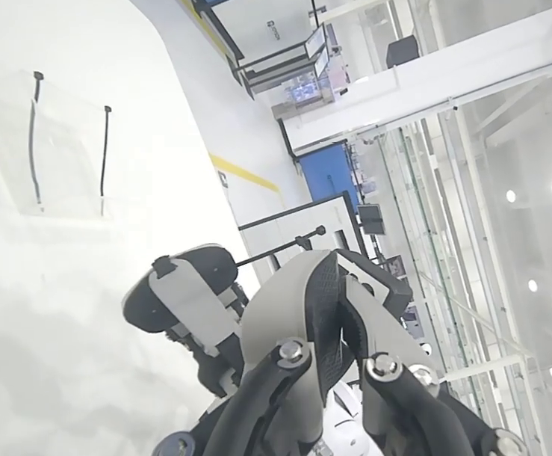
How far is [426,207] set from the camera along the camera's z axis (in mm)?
4199

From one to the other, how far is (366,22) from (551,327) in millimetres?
4314

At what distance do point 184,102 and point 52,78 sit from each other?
0.246 meters

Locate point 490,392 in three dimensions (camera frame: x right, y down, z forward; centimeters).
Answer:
(301.9, 231.6, 396.5)

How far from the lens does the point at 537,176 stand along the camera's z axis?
11.026 ft

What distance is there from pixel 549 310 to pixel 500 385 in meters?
1.283

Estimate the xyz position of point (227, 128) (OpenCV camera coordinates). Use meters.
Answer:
(-0.232, -0.535, 2.011)

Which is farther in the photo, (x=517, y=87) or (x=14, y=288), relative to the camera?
(x=517, y=87)

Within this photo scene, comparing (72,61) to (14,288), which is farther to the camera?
(72,61)

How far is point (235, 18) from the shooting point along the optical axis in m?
2.283

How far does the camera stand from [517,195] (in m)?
3.602

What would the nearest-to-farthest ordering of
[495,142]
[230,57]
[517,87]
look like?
[230,57] < [517,87] < [495,142]

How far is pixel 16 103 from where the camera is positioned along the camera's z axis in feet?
1.035

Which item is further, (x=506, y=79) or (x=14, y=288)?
(x=506, y=79)

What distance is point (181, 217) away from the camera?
0.465 m

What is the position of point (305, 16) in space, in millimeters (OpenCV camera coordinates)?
(240, -1352, 2339)

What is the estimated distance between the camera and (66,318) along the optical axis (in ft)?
0.904

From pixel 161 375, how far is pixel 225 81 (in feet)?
7.260

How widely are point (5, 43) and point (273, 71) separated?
8.089ft

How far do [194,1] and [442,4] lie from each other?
307.3cm

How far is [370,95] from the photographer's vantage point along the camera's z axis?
3.045m

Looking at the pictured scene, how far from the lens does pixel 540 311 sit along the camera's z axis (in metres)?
3.624

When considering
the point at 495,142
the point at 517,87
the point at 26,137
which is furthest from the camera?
the point at 495,142
